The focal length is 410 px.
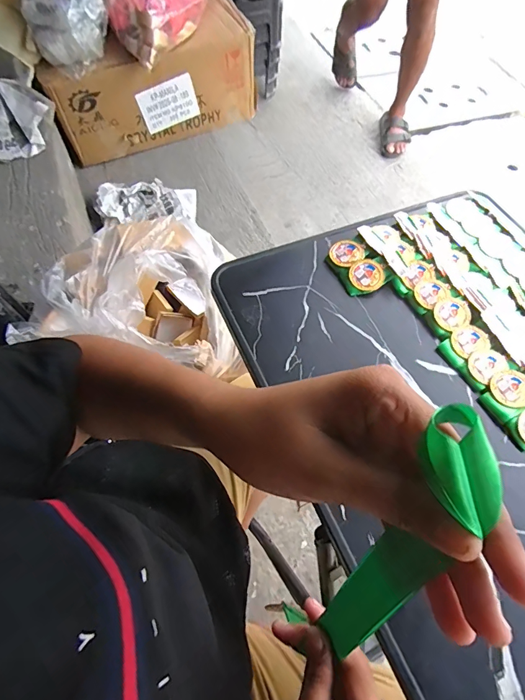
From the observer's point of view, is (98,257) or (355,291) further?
(98,257)

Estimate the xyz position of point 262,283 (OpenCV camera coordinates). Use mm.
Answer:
(0, -73, 447)

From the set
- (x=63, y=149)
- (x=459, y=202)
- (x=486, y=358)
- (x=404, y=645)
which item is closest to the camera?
(x=404, y=645)

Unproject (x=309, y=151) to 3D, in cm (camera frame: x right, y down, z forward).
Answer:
(18.9, -80.1, 164.3)

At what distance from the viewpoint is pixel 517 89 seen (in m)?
2.030

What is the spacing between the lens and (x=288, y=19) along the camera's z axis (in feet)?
6.883

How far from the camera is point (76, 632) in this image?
0.182 meters

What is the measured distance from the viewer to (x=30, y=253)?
2.889ft

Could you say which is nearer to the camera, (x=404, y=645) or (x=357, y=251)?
(x=404, y=645)

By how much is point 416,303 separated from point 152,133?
1.085m

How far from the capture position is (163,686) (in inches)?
9.07

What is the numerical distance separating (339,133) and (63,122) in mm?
1116

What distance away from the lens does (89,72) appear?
0.992 metres

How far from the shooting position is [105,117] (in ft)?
3.619

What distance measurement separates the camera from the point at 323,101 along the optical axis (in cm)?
177.9

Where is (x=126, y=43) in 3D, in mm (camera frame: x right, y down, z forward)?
(-335, -759, 1006)

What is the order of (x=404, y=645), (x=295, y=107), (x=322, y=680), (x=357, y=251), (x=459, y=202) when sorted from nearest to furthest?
(x=322, y=680) → (x=404, y=645) → (x=357, y=251) → (x=459, y=202) → (x=295, y=107)

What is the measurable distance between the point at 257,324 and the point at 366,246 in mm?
159

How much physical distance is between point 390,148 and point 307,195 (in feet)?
1.341

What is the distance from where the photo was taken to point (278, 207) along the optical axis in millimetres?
1473

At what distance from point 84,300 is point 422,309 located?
423 millimetres

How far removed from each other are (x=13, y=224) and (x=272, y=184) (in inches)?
36.78

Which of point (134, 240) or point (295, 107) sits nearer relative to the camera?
point (134, 240)
